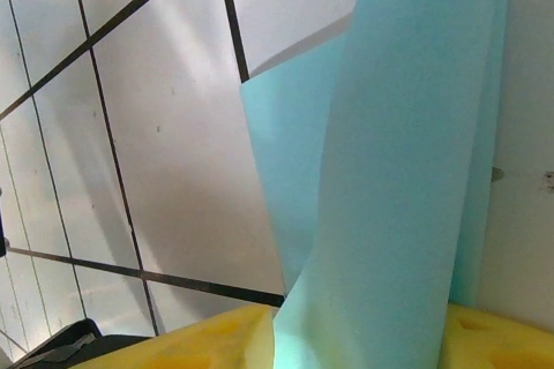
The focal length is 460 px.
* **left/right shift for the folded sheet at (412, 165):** Right: 0.011 metres.
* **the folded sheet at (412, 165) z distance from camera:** 0.080 metres.
